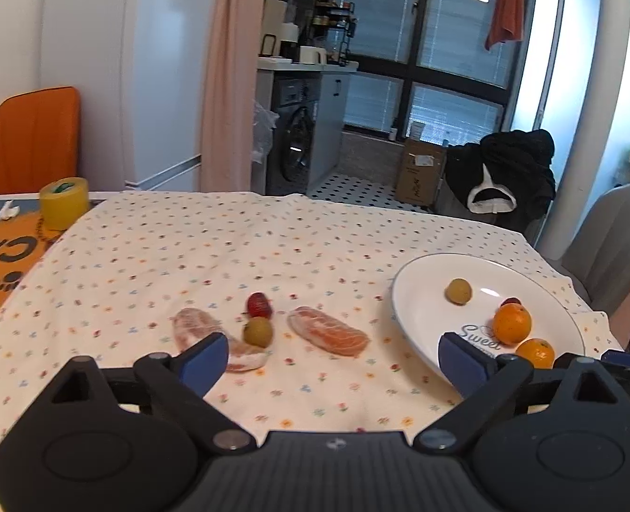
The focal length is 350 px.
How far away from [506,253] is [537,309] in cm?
17.0

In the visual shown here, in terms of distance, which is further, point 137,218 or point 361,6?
point 361,6

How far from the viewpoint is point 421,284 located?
35.1cm

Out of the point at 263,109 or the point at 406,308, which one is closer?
the point at 406,308

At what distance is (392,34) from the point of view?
2358 mm

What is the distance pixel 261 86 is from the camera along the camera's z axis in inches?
57.99

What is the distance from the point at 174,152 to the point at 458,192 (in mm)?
984

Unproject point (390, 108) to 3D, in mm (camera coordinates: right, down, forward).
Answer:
(608, -1208, 2651)

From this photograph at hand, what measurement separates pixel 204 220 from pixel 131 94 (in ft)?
1.981

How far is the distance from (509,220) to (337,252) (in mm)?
981

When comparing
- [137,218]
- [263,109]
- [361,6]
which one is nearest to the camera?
[137,218]

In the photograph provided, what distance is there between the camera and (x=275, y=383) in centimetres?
25.8

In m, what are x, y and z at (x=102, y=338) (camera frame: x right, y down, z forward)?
(-0.186, 0.072, 0.260)

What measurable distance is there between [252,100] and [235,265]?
3.442 feet

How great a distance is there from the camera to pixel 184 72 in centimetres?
94.2

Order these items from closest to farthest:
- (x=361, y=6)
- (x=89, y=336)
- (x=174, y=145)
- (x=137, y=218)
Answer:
(x=89, y=336) < (x=137, y=218) < (x=174, y=145) < (x=361, y=6)

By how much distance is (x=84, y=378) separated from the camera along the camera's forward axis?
0.076 metres

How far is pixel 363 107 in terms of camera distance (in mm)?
2729

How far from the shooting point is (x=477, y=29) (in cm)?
208.0

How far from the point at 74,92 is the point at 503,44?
2.741m

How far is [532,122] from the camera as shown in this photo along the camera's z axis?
171.9 centimetres

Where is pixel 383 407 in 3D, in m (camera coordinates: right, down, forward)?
(0.051, 0.115, 0.245)

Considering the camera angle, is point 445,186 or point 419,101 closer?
point 445,186
